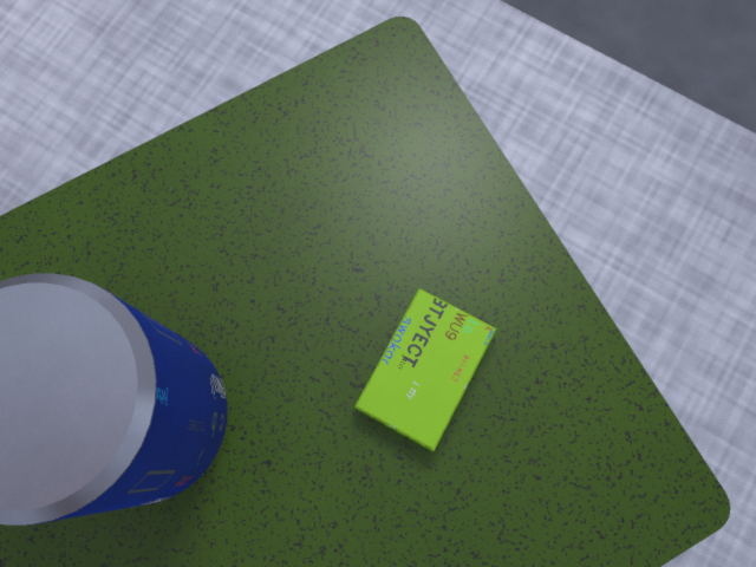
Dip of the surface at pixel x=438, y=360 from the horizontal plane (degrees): 0
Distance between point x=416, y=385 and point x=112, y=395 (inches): 5.3
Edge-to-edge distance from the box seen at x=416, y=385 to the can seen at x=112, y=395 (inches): 2.2
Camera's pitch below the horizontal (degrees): 76
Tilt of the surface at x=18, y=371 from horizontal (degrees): 0
